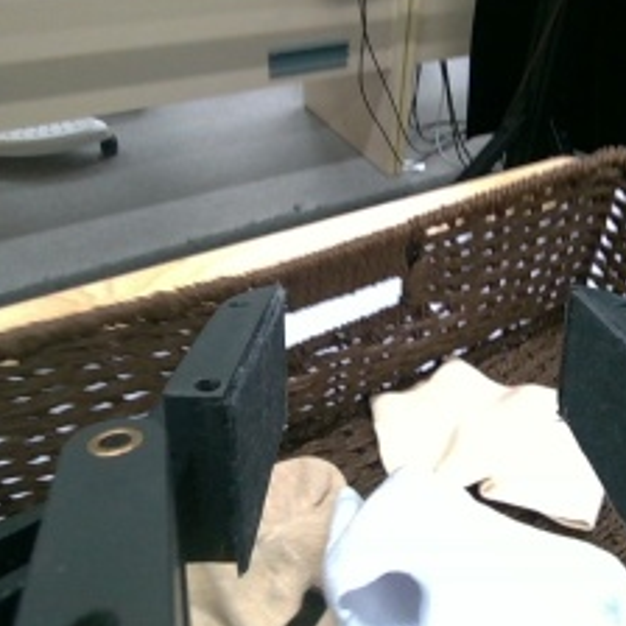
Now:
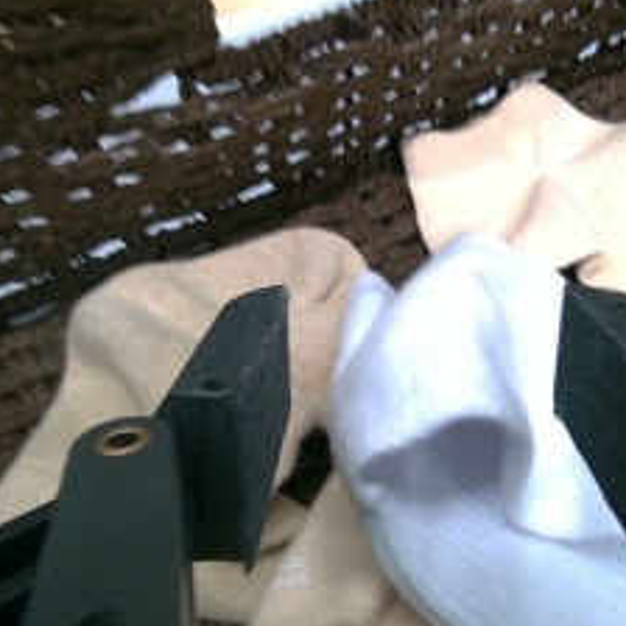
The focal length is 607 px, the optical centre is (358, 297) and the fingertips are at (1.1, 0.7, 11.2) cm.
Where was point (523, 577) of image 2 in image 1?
out of view
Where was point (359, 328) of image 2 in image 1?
[340, 523]
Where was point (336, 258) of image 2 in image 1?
[327, 476]
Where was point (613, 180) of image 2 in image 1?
[503, 428]
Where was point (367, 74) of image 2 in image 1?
[350, 363]
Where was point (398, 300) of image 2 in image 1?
[365, 504]
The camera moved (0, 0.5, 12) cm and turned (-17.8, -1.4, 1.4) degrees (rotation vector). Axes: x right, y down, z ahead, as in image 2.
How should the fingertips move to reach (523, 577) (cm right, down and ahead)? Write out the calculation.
Match in image 1: out of view, so can't triangulate
Depth by eye ≈ 12.0 cm
Right of the camera = (x − centre x) × depth / focal length = (523 − 358) × 12.0 / 607 = 3.3 cm
Down from the camera = (y − centre y) × depth / focal length = (577 − 297) × 12.0 / 607 = 5.5 cm
Offset = (right, down, depth) − fingertips = (3.3, 5.5, 12.0) − (1.1, 0.7, 11.2) = (2.2, 4.8, 0.8) cm
Between the fingers? no
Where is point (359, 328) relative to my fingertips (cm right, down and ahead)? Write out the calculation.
Match in image 1: (340, 523)
Lens distortion: small
Without the rotation = (340, 523) rotated by (17.8, 1.4, -1.4) degrees = (359, 325)
Shift in y = 325 − 328 = -3 px, too small to triangulate
Depth by eye ≈ 15.1 cm
Right of the camera = (x − centre x) × depth / focal length = (359 − 358) × 15.1 / 607 = 0.0 cm
Down from the camera = (y − centre y) × depth / focal length = (328 − 297) × 15.1 / 607 = 0.8 cm
Offset = (right, down, depth) − fingertips = (0.0, 0.8, 15.1) − (1.1, 0.7, 11.2) = (-1.1, 0.1, 3.9) cm
Between the fingers? no
